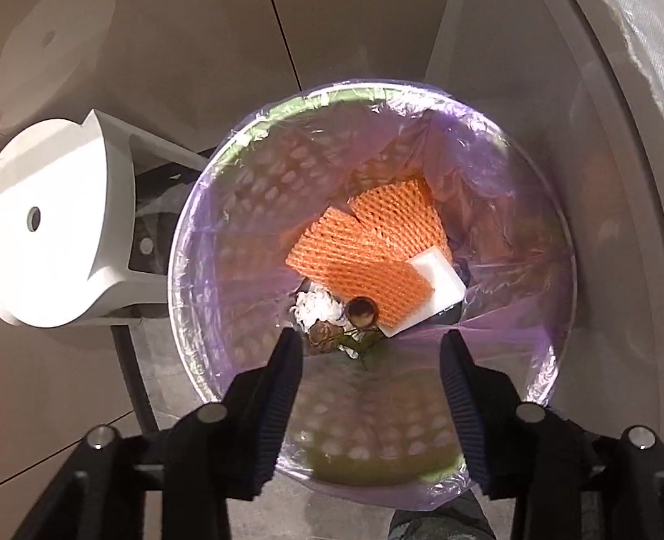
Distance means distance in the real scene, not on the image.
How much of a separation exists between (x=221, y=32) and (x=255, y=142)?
0.841 ft

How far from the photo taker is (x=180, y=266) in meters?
0.250

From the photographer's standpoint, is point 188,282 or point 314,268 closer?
point 188,282

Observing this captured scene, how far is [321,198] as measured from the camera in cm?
35.3

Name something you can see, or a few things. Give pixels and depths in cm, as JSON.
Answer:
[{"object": "white block", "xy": [440, 289], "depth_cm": 38.9}, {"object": "white stool", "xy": [52, 231], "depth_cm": 38.8}, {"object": "round trash bin", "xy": [561, 243], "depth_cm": 20.4}]

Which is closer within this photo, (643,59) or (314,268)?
(643,59)

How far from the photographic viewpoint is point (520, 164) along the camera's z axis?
20.7 centimetres

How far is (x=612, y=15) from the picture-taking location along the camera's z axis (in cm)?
7.3

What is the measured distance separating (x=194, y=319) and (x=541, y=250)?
238mm

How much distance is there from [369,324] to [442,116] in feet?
0.797

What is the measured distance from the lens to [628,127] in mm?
119

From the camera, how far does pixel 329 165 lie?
0.998ft

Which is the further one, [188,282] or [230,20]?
[230,20]

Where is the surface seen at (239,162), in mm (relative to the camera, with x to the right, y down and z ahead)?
(-64, -72, 248)

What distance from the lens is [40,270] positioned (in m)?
0.389

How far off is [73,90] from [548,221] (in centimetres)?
54.7

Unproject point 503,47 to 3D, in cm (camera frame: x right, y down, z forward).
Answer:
(11.3, -15.1, 21.0)

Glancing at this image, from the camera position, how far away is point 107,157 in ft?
1.268
